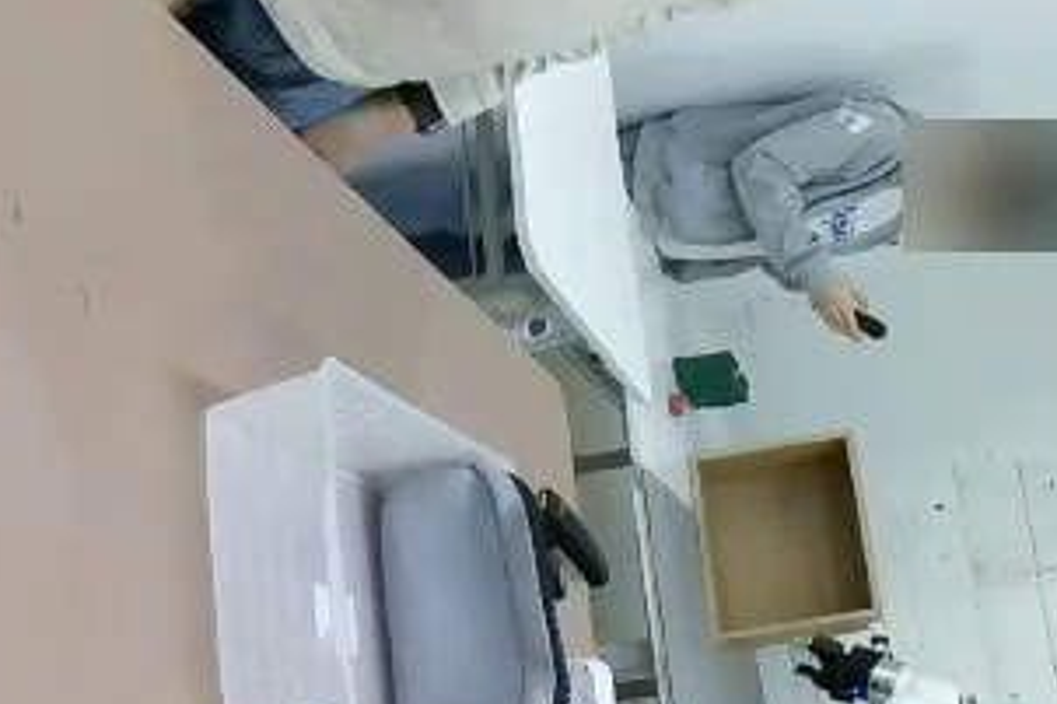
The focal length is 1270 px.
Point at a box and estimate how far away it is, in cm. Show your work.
Position in the image: (782, 506)
Edge pixels: (770, 448), (800, 638)
Apparent size = sqrt((800 - 770)^2 + (638 - 448)^2) = 192 px
Actual size ≈ 36.4 cm
Distance = focal length * actual size / apparent size = 1270 * 36.4 / 192 = 240.8 cm
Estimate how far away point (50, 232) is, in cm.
49.0
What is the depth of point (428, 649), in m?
0.717
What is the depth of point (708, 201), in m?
2.604
